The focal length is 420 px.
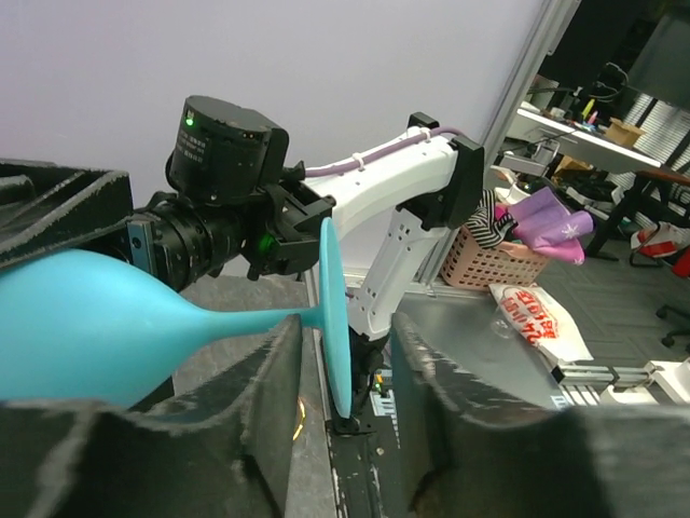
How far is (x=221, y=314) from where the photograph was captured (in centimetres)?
16.8

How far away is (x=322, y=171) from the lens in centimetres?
38.7

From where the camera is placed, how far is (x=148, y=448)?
32mm

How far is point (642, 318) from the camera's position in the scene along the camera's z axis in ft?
9.278

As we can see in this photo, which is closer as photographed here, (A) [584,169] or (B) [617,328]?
(B) [617,328]

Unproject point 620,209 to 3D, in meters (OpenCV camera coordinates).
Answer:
(2.387, -0.428, 3.701)

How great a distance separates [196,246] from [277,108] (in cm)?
52.5

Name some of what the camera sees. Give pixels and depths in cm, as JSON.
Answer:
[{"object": "bowl", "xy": [85, 324], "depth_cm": 14.6}]

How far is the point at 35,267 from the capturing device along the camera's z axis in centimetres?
14.9

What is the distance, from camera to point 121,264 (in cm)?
16.8

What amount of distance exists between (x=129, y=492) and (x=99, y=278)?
147mm

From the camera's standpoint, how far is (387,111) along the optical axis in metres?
0.764

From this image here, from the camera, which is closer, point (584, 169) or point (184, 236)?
point (184, 236)

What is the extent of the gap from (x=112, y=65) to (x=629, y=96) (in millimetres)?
4646

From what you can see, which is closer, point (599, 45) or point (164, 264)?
point (164, 264)

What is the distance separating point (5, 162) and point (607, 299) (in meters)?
3.380

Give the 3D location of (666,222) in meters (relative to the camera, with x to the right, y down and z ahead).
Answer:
(2.693, -0.302, 3.553)

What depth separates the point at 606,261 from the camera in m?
3.461
